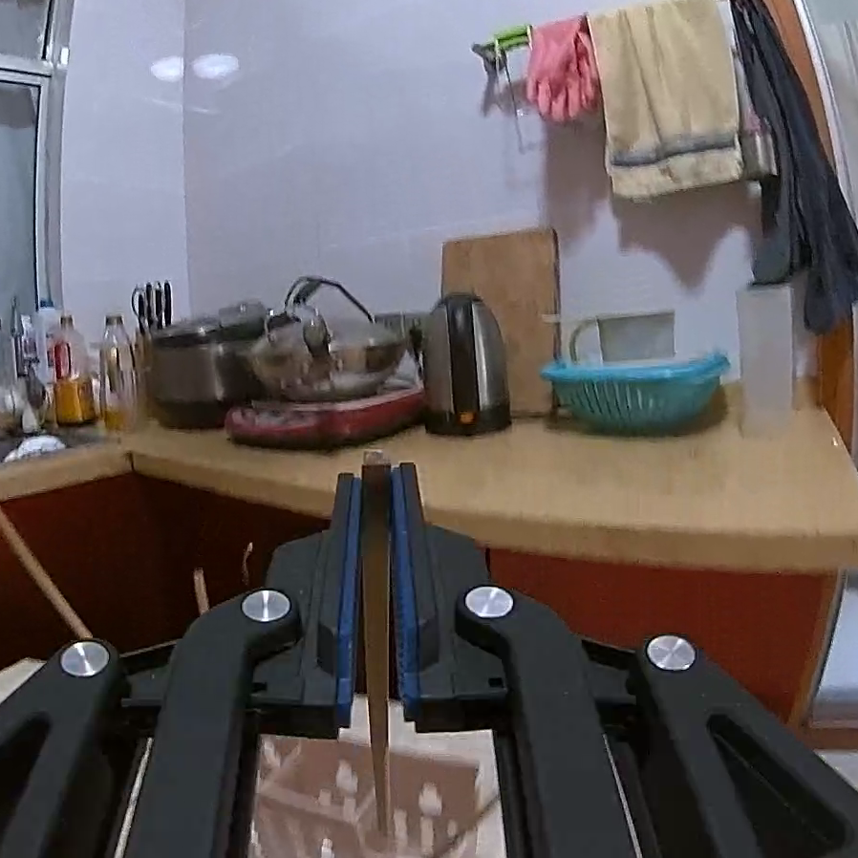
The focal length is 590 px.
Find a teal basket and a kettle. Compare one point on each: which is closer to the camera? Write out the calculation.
Teal basket: at (656, 396), depth ≈ 75.8 cm
Kettle: at (461, 340), depth ≈ 92.4 cm
Compare the depths: 75.8 < 92.4
Closer to the camera: teal basket
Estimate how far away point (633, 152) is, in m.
0.93
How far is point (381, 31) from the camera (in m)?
1.31
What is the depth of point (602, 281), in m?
1.05
